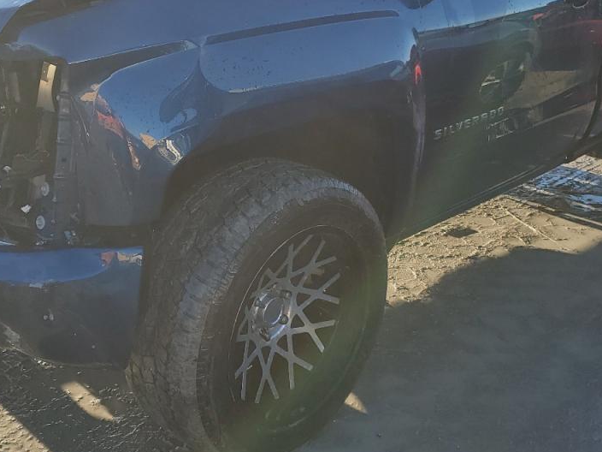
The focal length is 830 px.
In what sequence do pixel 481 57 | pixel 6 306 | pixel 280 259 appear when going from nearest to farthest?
pixel 6 306 → pixel 280 259 → pixel 481 57

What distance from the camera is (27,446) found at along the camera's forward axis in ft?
8.40

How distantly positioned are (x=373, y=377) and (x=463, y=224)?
1860 mm

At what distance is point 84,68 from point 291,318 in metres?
1.03

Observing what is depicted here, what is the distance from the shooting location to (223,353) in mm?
2278

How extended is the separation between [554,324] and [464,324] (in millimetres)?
401

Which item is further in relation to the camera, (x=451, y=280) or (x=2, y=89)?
(x=451, y=280)

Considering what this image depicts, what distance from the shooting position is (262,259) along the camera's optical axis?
2283 millimetres

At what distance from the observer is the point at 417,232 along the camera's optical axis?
3.21m

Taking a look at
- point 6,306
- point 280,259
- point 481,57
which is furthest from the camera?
point 481,57

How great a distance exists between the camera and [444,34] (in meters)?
2.76

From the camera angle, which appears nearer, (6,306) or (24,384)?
(6,306)

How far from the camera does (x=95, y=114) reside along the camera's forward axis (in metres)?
1.99

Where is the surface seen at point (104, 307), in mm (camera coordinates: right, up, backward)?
(-491, -205, -2051)

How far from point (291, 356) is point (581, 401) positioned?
1.19 meters

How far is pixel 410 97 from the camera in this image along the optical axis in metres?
2.65

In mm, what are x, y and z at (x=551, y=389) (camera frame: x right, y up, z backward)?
(918, -603, -3205)

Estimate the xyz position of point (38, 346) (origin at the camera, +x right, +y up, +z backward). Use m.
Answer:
(-0.67, -0.31, -2.08)

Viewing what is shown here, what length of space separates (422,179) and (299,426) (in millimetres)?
951

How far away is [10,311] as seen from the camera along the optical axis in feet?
6.62

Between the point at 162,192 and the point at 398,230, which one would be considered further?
the point at 398,230

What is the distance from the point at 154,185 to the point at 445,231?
9.38 ft

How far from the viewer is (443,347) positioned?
3.43 metres
